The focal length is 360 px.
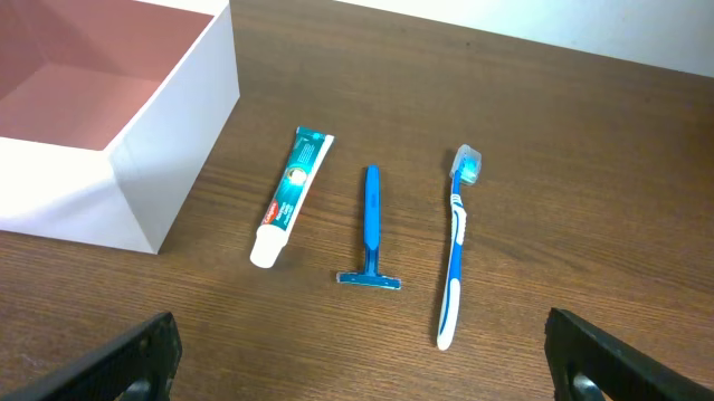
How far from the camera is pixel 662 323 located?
10.33 inches

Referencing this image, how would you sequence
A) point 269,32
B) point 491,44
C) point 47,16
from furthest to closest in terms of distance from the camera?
point 491,44
point 269,32
point 47,16

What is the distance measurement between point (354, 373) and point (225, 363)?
7.4cm

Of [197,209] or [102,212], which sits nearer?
[102,212]

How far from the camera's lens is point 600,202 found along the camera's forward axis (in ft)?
1.106

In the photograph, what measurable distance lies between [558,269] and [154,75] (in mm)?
407

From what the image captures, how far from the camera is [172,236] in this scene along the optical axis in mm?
251

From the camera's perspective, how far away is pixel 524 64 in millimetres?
499

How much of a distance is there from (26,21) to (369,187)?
1.138 feet

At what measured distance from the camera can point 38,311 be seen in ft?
0.680

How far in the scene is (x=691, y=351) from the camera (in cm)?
25.2

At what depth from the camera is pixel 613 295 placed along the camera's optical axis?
0.893ft

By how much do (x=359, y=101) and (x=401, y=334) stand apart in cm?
24.8

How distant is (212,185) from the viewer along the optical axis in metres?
0.284

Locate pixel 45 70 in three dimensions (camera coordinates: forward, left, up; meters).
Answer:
(0.349, 0.306, 0.127)

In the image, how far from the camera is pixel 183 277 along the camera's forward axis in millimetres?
233

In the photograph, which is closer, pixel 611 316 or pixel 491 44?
pixel 611 316

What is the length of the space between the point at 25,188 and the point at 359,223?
0.669 feet

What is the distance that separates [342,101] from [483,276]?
8.87 inches

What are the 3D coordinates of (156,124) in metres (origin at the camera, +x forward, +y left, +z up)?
(0.208, 0.116, 0.044)

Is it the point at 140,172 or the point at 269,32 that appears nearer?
the point at 140,172

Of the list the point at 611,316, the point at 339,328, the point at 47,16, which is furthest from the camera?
the point at 47,16

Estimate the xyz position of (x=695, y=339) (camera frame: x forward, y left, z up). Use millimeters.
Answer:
(258, -240, -98)
